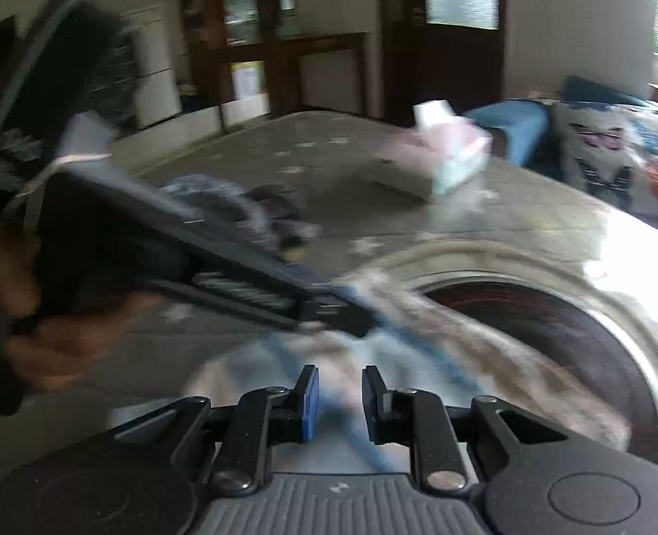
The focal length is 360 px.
### What is the depth value of the spot at (238, 340) in millimeters? Tell me briefly.
The depth of the spot at (238, 340) is 243 millimeters.

### What's the z-distance of the blurred towel at (461, 348) from the camera in millimeters? Answer in a sentence.
The estimated depth of the blurred towel at (461, 348) from the camera is 188 millimeters.

### Tell me how far into the scene the spot at (286, 430) sits, measured from the camera. Give it in millimeters. Answer in a sentence.
The spot at (286, 430) lies at roughly 87 millimeters from the camera.

### What's farther from the viewpoint: the spot at (157, 250) or the spot at (378, 291)? Answer in a sentence.
Looking at the spot at (157, 250) and the spot at (378, 291), the one further back is the spot at (378, 291).

